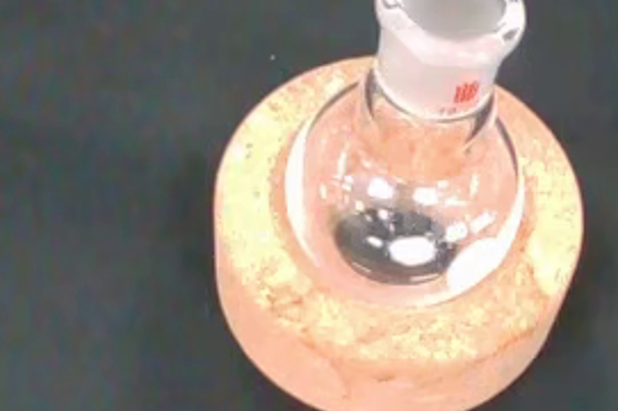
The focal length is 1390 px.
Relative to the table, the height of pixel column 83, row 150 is 0 mm.
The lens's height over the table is 278 mm.
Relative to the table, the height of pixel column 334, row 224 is 35 mm.
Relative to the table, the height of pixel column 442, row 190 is 46 mm.
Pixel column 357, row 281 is 31 mm above the table.
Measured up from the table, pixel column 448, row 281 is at 32 mm.
